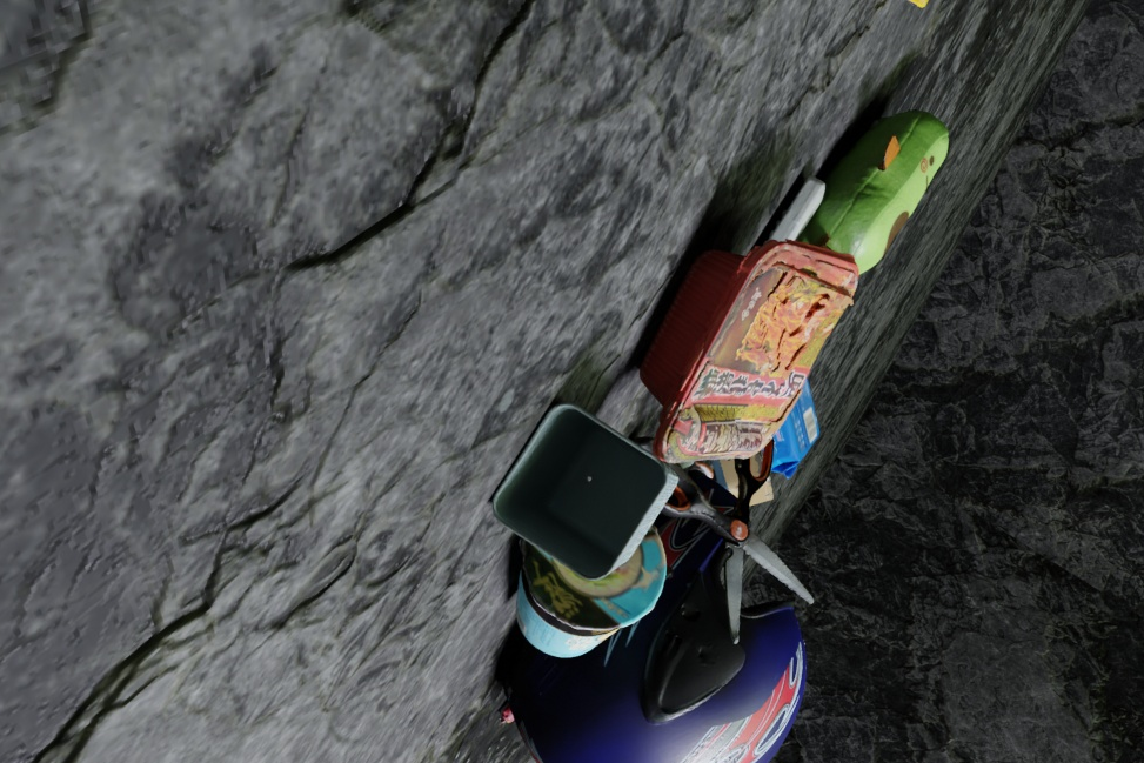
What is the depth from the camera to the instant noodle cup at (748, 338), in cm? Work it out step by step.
Opposite edges: (798, 241), (670, 464)
Real size across the view ≈ 19.7 cm
Size in the image = √((798 - 670)² + (464 - 241)²) = 257 px
Focal length ≈ 1080 px
Depth = focal length · real size / size in the image = 1080 · 19.7 / 257 = 82.8 cm
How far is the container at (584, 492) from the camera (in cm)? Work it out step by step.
Opposite edges: (519, 452), (645, 535)
Real size across the view ≈ 10.3 cm
Size in the image = √((645 - 519)² + (535 - 452)²) = 151 px
Depth = focal length · real size / size in the image = 1080 · 10.3 / 151 = 73.7 cm
